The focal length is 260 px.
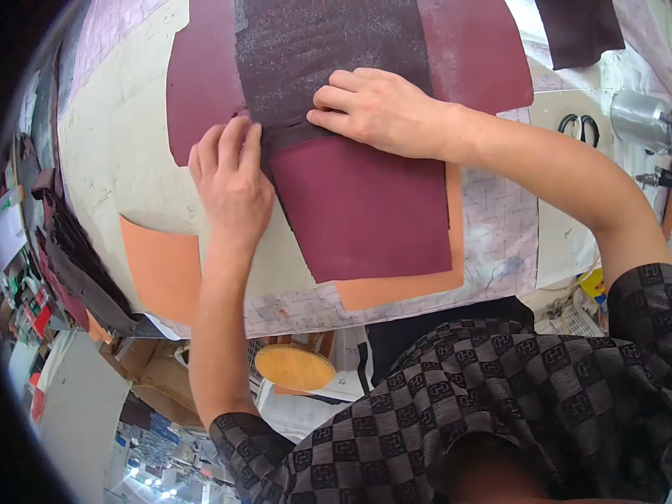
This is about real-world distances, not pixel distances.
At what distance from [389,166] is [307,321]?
12.40 inches

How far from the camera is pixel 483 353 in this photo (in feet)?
0.762

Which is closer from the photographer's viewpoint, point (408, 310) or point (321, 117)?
point (321, 117)

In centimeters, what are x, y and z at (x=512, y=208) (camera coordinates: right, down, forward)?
(27.4, -6.9, 33.1)

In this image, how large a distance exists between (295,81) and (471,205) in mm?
299

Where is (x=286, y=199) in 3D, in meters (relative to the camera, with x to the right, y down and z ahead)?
(-0.069, -0.071, 0.346)

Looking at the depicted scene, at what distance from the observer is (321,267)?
402 millimetres

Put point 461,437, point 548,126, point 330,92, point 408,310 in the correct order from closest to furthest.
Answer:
1. point 461,437
2. point 330,92
3. point 548,126
4. point 408,310

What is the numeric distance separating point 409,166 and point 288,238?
20.1cm

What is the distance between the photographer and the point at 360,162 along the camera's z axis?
12.12 inches

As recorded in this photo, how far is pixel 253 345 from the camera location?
63.98 inches

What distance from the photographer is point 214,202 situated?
252 millimetres

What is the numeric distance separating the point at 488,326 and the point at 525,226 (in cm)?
19.7

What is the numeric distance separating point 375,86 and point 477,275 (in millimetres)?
349

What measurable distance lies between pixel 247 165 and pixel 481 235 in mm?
346

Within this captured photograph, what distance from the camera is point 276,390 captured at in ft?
3.739

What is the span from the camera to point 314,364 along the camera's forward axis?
2.655ft

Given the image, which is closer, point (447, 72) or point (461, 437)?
point (461, 437)

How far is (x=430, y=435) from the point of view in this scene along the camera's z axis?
0.549 ft

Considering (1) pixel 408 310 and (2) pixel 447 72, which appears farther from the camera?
(1) pixel 408 310

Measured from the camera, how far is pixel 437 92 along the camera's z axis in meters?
0.255

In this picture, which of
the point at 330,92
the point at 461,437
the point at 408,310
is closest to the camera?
the point at 461,437

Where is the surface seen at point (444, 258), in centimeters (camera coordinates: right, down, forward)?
(16.1, 1.0, 36.2)
